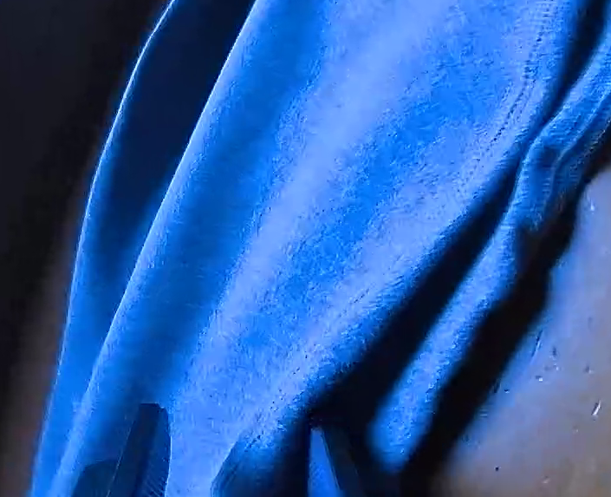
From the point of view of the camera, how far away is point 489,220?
0.419 feet

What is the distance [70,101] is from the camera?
0.313 m

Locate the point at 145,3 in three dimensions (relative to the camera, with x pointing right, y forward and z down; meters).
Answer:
(-0.102, 0.321, -0.167)

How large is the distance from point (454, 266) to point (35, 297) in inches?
11.25

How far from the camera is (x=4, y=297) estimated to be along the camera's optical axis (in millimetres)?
312

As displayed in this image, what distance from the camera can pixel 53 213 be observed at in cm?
32.1

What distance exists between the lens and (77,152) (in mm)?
321

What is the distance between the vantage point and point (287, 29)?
189 mm

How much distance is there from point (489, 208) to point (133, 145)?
15.4 cm

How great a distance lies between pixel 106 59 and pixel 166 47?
0.416ft

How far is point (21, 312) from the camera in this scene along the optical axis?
0.318 meters

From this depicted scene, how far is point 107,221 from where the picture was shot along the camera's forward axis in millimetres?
219

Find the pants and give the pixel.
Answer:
(398,76)

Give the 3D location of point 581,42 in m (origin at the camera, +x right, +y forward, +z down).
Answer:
(0.074, 0.120, -0.054)
